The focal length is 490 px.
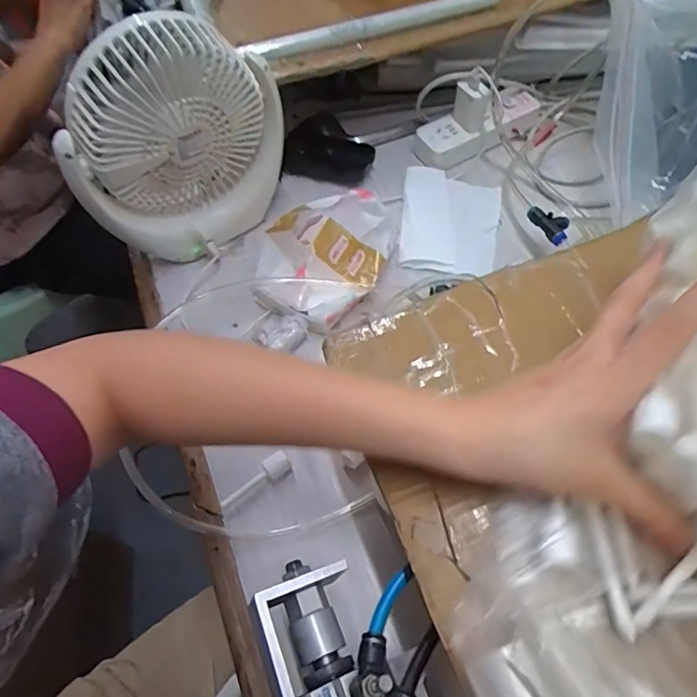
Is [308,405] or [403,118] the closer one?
[308,405]

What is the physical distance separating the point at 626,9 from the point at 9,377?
0.625 metres

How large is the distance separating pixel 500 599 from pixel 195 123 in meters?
0.431

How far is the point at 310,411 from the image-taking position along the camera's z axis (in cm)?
26.1

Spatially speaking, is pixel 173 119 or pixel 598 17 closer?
pixel 173 119

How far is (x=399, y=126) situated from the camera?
64.7cm

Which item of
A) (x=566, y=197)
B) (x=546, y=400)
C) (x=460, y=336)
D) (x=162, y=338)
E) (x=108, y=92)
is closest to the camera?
(x=546, y=400)

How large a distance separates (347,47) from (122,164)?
0.268 m

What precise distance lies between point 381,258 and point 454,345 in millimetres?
191

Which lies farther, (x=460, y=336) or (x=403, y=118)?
(x=403, y=118)

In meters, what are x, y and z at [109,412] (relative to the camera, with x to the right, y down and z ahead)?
(-0.129, 0.035, 0.266)

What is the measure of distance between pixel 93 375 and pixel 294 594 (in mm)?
173

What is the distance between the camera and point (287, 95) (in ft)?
2.064

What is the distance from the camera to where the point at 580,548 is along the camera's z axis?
243mm

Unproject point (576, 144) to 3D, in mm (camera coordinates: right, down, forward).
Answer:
(266, -238, 580)

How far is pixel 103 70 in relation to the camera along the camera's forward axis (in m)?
0.383

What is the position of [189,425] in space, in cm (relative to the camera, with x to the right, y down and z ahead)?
(-8.6, 4.2, 26.7)

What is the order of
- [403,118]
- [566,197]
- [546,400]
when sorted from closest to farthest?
[546,400], [566,197], [403,118]

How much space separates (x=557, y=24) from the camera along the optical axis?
0.601m

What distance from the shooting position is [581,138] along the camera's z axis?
0.577 meters

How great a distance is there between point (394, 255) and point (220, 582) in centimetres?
35.2

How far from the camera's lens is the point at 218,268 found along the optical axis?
543 mm

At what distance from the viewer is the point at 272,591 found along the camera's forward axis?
0.290m
